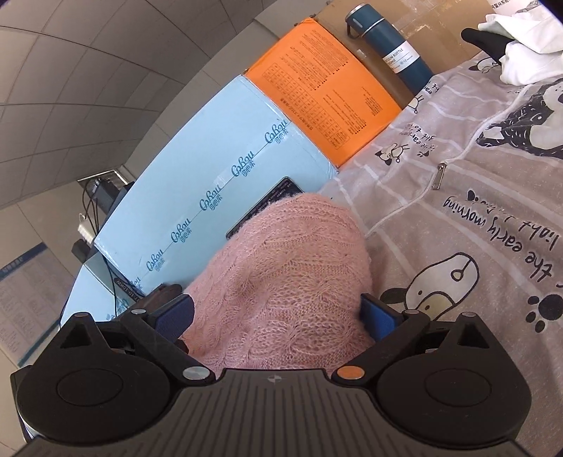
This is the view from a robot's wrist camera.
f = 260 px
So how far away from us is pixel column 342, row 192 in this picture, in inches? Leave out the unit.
13.4

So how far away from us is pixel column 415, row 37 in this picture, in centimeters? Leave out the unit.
37.4

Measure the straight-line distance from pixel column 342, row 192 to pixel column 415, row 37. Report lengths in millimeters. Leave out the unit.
415

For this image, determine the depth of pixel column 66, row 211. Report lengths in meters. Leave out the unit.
2.512

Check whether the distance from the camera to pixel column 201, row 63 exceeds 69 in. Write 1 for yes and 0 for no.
1

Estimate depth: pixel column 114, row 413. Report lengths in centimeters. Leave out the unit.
3.7

